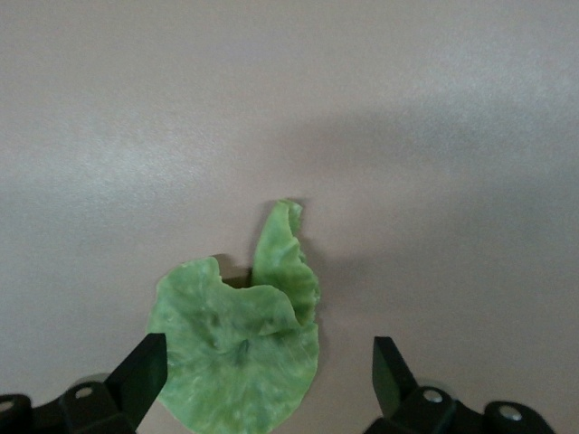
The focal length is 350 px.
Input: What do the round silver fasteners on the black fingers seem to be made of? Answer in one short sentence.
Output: They seem to be made of metal.
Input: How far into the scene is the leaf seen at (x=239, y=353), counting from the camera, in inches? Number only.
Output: 8.2
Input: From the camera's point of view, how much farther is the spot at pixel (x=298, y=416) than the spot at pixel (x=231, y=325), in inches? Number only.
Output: 1.2
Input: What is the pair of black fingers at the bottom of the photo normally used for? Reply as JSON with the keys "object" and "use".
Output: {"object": "gripper fingers", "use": "grasping and holding things"}
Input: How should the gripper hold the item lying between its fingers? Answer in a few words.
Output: Gently, to avoid crushing it
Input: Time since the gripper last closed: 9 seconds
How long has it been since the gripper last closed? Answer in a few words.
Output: 9 seconds
